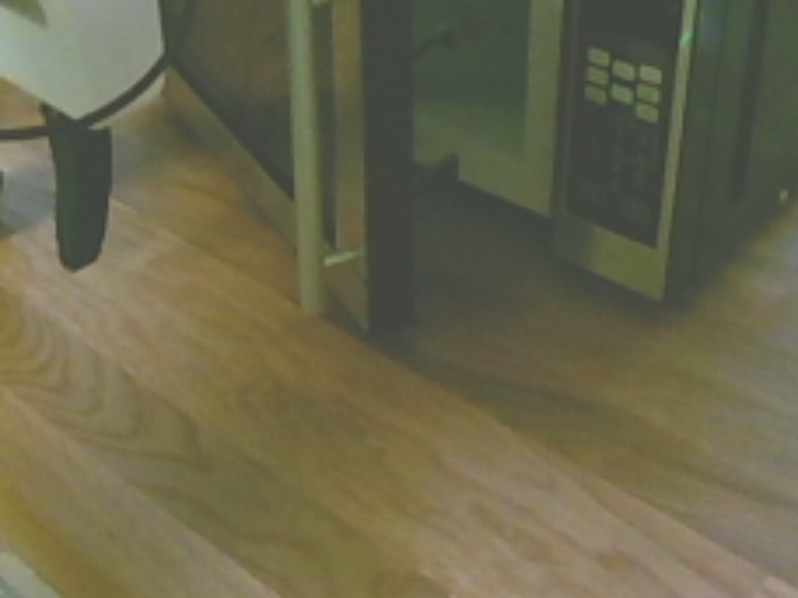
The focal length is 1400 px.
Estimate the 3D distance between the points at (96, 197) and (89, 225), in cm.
1.5
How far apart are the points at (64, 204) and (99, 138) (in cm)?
3.6
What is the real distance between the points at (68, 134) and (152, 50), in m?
0.06
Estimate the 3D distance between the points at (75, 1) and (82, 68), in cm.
2.7
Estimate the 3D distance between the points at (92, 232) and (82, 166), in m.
0.04
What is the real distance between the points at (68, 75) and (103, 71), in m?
0.02
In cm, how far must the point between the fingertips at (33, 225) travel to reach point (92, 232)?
5.3
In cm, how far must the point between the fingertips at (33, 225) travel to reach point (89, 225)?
5.6
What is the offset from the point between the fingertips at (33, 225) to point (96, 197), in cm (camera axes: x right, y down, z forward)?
4.2, -1.5, -4.8
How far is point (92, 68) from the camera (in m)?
0.56
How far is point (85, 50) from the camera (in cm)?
55.0
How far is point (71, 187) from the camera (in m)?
0.62
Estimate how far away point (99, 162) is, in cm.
62.9
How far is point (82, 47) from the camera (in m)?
0.55
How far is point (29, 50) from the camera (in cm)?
58.3
